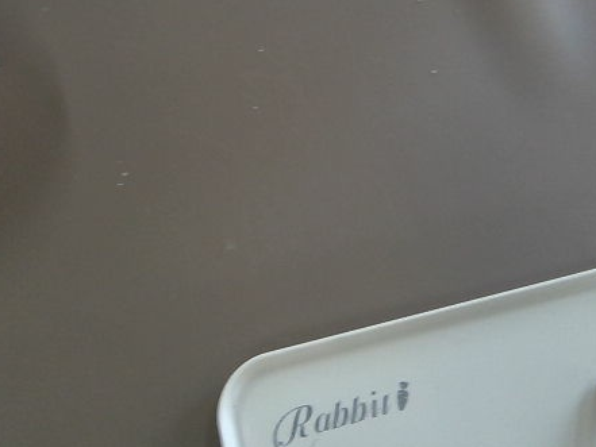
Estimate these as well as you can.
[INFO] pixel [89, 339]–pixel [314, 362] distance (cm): 13.7
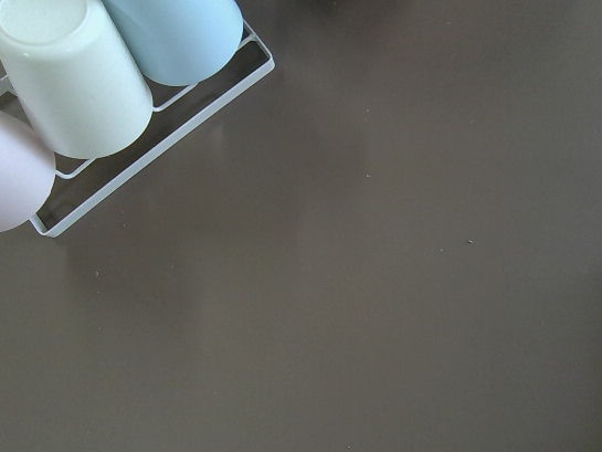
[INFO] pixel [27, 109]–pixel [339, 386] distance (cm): 27.0
